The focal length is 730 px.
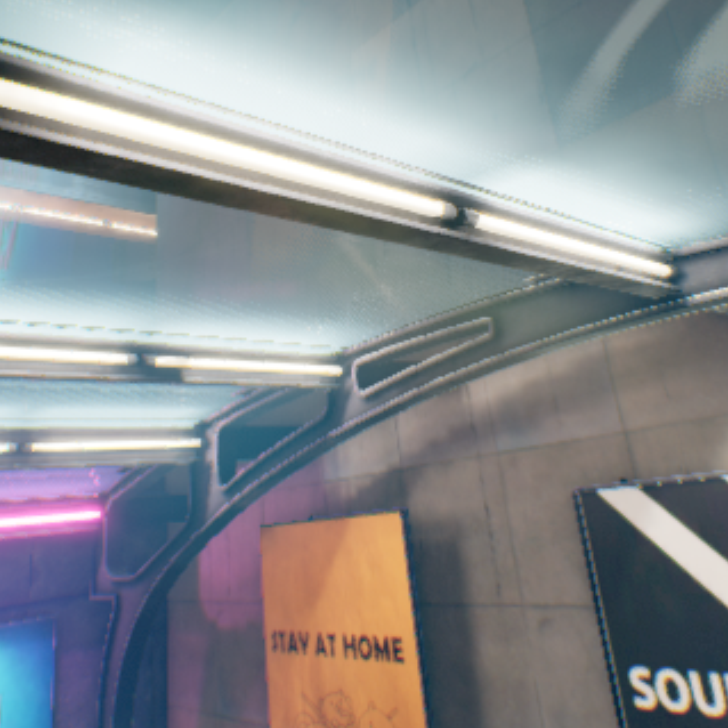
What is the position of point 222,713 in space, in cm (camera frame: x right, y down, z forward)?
(-210, 499, 1193)

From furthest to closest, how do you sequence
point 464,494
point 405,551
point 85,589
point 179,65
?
point 179,65
point 85,589
point 464,494
point 405,551

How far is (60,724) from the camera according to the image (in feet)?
39.2

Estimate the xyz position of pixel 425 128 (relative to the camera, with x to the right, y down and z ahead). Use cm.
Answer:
(81, -311, 920)

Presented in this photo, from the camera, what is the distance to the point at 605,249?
14.8 ft

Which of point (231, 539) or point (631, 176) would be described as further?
point (231, 539)

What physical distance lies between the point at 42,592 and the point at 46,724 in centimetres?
175

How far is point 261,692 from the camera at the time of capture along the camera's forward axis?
443 inches

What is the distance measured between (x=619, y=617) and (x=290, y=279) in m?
6.72

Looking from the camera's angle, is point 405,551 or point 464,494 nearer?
point 405,551

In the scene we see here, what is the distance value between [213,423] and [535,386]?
4.23 m

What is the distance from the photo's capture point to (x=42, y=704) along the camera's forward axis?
460 inches

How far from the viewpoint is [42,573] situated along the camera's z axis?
39.4 ft

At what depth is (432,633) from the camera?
8904mm

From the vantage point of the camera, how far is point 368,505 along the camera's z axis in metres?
9.75

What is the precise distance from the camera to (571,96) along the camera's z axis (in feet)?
24.9

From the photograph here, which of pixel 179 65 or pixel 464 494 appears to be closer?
pixel 464 494

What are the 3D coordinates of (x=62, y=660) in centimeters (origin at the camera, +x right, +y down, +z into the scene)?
(-459, 435, 1208)

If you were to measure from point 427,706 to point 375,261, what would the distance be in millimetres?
5077

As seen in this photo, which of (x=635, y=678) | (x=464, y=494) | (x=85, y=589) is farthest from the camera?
(x=85, y=589)

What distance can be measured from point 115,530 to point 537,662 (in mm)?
6765

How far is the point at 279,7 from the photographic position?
39.1 ft

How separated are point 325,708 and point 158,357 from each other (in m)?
4.74
